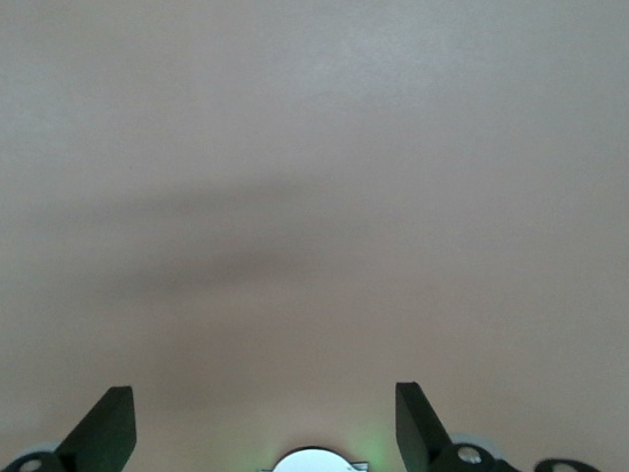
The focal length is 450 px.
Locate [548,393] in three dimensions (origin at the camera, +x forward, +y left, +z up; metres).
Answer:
(0.717, -0.370, -0.250)

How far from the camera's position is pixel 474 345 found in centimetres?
69.1

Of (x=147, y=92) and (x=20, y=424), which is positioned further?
(x=20, y=424)

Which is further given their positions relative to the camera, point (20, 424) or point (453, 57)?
point (20, 424)

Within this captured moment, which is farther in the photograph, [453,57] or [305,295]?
[305,295]

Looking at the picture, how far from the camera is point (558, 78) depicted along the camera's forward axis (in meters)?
0.582

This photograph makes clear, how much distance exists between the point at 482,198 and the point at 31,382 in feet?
2.479

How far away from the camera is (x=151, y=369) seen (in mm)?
696

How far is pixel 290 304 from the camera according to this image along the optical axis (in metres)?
0.667

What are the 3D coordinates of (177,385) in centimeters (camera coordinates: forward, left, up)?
(70.5, 22.1, -24.0)

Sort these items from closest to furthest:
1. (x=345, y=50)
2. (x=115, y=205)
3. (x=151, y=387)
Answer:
(x=345, y=50) → (x=115, y=205) → (x=151, y=387)

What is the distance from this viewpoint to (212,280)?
0.655 m

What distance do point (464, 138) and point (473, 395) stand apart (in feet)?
1.334

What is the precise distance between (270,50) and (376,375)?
0.503 m

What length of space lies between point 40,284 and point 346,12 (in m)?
0.587

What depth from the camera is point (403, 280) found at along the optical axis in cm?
65.9

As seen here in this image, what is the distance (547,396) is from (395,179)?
0.435 m

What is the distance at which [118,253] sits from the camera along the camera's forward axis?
25.23 inches

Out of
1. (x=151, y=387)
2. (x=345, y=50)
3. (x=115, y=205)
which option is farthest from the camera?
(x=151, y=387)

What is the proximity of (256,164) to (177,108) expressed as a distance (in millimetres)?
129

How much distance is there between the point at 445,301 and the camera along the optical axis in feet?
2.198

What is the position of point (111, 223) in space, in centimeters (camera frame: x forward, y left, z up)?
(62.8, 29.3, 1.7)

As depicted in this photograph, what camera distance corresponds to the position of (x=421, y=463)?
123 mm
